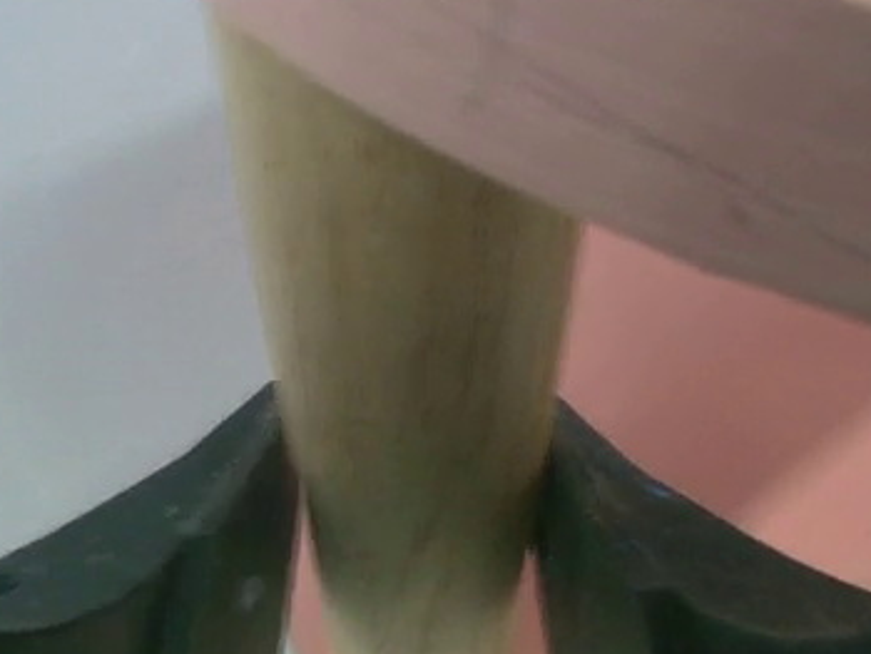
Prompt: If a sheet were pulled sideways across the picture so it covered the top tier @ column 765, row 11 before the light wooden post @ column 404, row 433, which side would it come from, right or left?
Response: Right.

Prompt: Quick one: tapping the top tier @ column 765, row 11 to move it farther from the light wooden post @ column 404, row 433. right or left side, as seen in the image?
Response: Left.

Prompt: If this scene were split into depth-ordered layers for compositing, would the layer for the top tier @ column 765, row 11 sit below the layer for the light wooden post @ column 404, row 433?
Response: No.

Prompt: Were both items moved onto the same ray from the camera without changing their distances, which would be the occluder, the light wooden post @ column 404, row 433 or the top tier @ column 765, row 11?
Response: The top tier.

